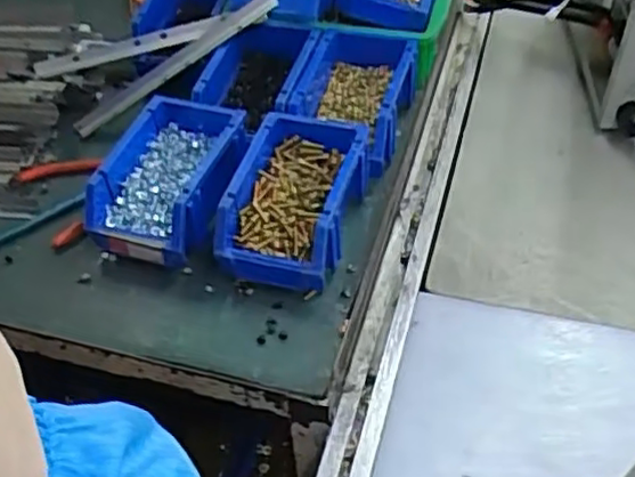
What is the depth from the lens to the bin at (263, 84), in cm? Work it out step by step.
Edges: (305, 27), (248, 131)
True span across the line of sight: about 12.6 cm
Span in pixels = sqrt((305 - 248)^2 + (131 - 27)^2) = 119 px
Focal length: about 730 px
Distance from the camera = focal length * true span / span in pixels = 730 * 12.6 / 119 = 77.3 cm
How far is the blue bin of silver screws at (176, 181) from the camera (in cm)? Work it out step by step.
Edges: (196, 103), (126, 258)
True span across the line of sight: about 16.4 cm
Span in pixels = sqrt((196 - 126)^2 + (258 - 103)^2) = 170 px
Distance from the camera = focal length * true span / span in pixels = 730 * 16.4 / 170 = 70.4 cm
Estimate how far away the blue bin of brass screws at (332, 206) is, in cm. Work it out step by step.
Edges: (321, 120), (259, 284)
True span across the line of sight: about 16.2 cm
Span in pixels = sqrt((321 - 259)^2 + (284 - 120)^2) = 175 px
Distance from the camera = focal length * true span / span in pixels = 730 * 16.2 / 175 = 67.6 cm
